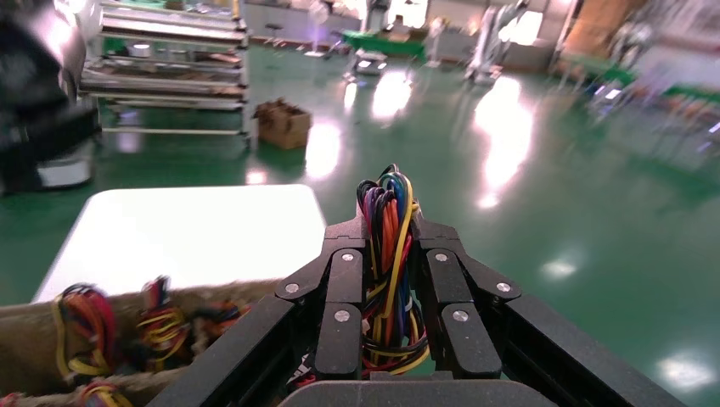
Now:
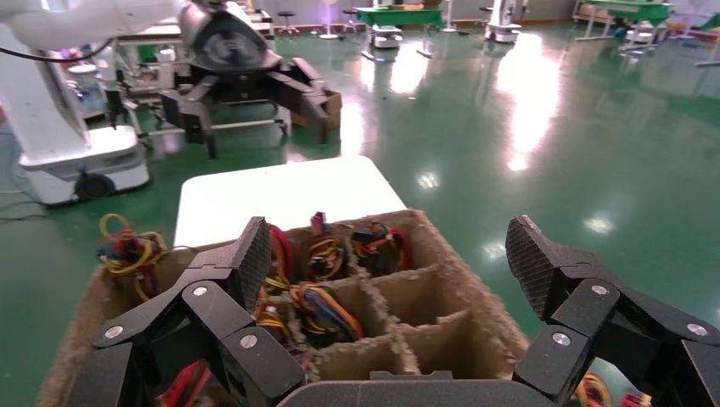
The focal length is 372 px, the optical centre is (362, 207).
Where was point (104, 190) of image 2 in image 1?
[32, 185]
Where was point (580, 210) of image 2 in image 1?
[537, 255]
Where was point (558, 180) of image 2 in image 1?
[518, 225]
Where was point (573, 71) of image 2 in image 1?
[545, 119]
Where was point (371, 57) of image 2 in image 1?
[353, 80]
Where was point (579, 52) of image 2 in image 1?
[552, 102]
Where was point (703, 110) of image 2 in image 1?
[659, 172]
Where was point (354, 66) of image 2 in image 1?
[336, 87]
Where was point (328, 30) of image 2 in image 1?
[314, 48]
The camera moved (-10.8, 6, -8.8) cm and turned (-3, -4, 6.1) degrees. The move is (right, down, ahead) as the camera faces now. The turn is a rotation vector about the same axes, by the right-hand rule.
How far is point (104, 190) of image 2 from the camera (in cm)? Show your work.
In image 1: (32, 185)
Lens distortion: small
With the camera's turn undone = (32, 185) rotated by (3, 4, -6.1) degrees = (74, 199)
Shift in x = 74 − 104 = -30 px
Pixels from centre = 74 − 362 = -288 px
Depth = (focal length × move right − pixels from centre × move ahead) ÷ shift = (372 × (-10.8) − (-288) × (-8.8)) ÷ (-30) = (-4017.6 − 2534.4) ÷ (-30) = -6552 ÷ (-30) = 218.4 cm
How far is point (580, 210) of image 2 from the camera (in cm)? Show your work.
In image 1: (537, 255)
Lens distortion: small
With the camera's turn undone = (537, 255) rotated by (3, 4, -6.1) degrees = (572, 216)
Shift in x = 572 − 580 = -8 px, too small to triangulate
Depth ≈ 228.4 cm
